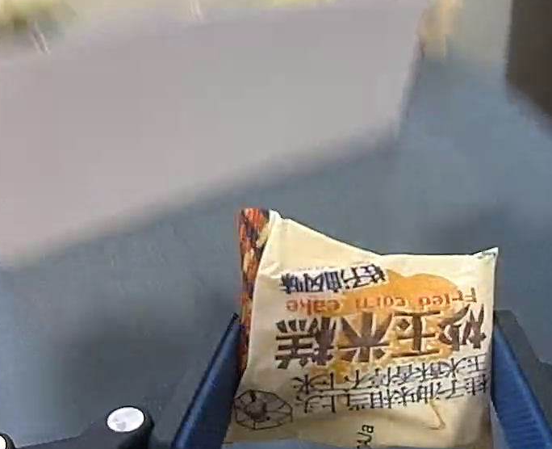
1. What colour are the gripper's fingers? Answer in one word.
Blue
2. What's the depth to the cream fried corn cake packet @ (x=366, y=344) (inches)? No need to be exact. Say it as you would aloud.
four inches
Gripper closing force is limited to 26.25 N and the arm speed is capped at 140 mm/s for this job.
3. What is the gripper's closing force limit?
26.25 N
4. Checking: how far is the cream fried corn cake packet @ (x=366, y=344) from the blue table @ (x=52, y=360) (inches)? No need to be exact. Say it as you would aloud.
seven inches
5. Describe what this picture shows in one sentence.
A gripper with two blue fingers holds a small cream snack packet printed with Chinese text above a blue-grey surface, with a blurry pale grey shape behind it.
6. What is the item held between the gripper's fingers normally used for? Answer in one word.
Eating
